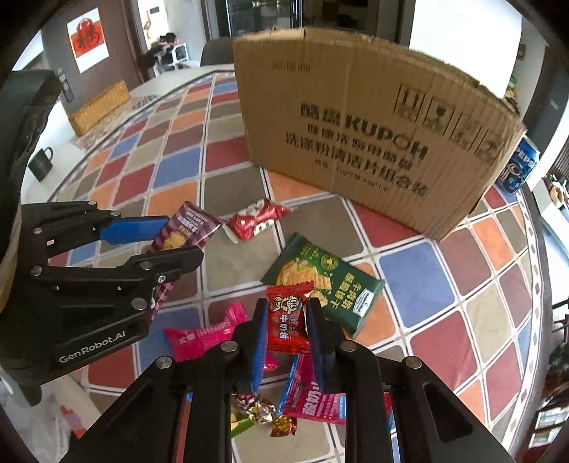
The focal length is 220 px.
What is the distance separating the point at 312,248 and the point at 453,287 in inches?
5.67

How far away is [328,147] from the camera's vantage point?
0.170 meters

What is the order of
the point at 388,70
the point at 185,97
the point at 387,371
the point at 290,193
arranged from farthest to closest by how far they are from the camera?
1. the point at 185,97
2. the point at 290,193
3. the point at 388,70
4. the point at 387,371

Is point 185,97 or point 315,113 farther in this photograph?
point 185,97

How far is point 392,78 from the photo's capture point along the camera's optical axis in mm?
94

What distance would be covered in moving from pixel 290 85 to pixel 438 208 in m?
0.157

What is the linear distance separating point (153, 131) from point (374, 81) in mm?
406

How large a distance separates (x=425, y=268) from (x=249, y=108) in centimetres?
21.9

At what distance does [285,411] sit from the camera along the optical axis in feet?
0.378

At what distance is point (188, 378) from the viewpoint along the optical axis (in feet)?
0.198

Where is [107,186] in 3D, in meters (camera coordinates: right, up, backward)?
(-0.292, 0.096, -0.257)

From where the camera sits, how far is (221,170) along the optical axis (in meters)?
0.246

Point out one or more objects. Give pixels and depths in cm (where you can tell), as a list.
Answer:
- black mug [41, 162]
- green cracker packet [320, 278]: 16.4 cm
- red-and-white packet [256, 222]: 18.3 cm
- Pepsi can [519, 167]
- small red candy packet [288, 320]: 10.5 cm
- pink-and-blue packet [313, 395]: 11.7 cm

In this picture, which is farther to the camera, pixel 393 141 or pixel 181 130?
pixel 181 130

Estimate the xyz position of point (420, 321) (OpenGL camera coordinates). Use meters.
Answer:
(0.110, -0.063, -0.151)

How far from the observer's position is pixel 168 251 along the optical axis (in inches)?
4.44

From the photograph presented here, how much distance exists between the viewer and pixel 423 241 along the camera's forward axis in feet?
0.618

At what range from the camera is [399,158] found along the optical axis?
14.1 cm
